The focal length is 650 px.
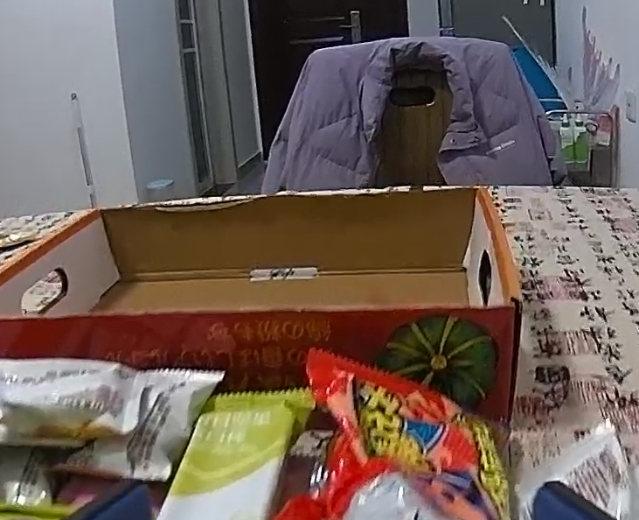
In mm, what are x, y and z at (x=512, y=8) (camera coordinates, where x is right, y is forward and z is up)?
(913, 2896, 1237)

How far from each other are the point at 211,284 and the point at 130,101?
2631mm

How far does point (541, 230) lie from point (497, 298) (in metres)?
0.304

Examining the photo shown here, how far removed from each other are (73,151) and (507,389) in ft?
9.763

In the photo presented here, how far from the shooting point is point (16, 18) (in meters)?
2.735

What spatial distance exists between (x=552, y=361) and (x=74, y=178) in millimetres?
2960

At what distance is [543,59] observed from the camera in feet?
9.586

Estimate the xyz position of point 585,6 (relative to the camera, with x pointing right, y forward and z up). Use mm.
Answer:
(1018, 2268, 1018)

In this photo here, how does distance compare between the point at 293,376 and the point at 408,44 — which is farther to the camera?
the point at 408,44

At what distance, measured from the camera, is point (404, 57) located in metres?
1.268

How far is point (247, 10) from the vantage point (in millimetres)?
4713

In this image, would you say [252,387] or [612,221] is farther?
[612,221]

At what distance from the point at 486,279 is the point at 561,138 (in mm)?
1703

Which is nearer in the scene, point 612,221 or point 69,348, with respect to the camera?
point 69,348

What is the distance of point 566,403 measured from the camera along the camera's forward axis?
12.85 inches

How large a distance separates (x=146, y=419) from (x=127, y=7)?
9.848ft

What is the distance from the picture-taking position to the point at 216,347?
0.314 meters

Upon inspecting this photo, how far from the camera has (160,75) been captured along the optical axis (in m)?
3.290

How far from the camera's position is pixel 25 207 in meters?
3.050

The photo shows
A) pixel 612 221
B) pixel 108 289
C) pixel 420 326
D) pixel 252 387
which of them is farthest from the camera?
pixel 612 221

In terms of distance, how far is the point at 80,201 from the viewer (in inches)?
118.52

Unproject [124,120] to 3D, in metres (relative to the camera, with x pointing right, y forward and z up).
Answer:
(-0.891, 2.858, 0.652)

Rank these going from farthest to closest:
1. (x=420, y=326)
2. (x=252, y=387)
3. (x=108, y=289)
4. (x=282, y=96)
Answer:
(x=282, y=96), (x=108, y=289), (x=252, y=387), (x=420, y=326)
